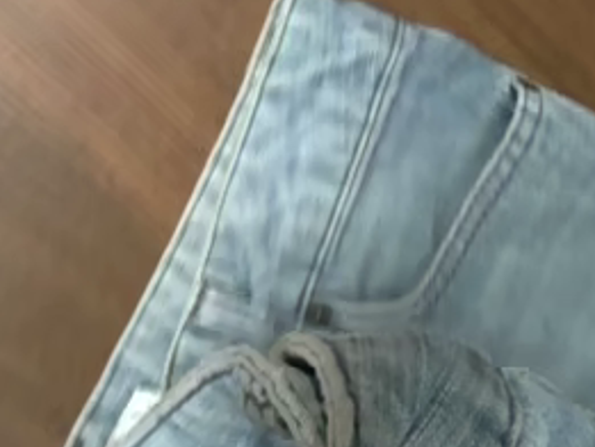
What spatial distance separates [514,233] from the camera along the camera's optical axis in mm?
275

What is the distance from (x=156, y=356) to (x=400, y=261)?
0.295 ft

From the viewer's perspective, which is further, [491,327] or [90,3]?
[491,327]

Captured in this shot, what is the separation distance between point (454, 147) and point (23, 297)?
154 mm

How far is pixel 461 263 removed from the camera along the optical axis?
27.0cm

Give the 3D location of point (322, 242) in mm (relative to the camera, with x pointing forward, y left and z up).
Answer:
(255, -9, -7)

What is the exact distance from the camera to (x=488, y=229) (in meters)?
0.272

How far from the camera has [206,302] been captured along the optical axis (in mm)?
245

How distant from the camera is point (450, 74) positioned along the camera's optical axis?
10.49 inches

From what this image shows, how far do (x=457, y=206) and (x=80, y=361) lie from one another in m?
0.139

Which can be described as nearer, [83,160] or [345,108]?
[83,160]

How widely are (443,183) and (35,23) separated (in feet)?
0.475

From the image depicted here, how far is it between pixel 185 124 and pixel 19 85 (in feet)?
0.166

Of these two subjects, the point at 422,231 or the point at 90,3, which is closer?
the point at 90,3

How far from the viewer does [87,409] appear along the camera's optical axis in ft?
0.771

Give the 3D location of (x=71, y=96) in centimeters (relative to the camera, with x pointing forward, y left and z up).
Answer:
(23.4, 6.9, 3.9)

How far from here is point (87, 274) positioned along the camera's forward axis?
23.5cm

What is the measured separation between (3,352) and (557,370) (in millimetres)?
198

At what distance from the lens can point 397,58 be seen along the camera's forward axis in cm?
26.1

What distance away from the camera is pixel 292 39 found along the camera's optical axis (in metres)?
0.253

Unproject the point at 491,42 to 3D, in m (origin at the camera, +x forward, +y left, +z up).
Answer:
(0.274, -0.073, 0.068)
